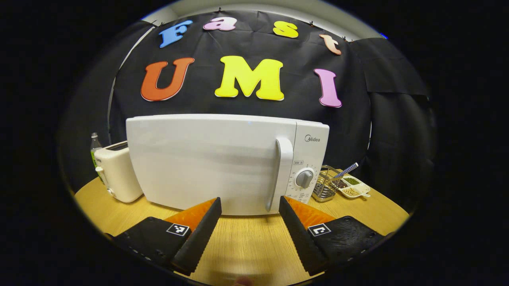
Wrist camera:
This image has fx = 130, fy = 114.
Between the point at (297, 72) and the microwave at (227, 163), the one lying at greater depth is the point at (297, 72).
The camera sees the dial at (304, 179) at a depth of 23.0 cm.
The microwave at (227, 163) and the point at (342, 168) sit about 80.5 cm from each other.
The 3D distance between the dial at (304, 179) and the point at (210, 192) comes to 18.5 cm.
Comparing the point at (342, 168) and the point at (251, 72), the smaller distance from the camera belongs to the point at (251, 72).
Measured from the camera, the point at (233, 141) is 19.5 cm away.
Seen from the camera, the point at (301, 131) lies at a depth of 20.4 cm.
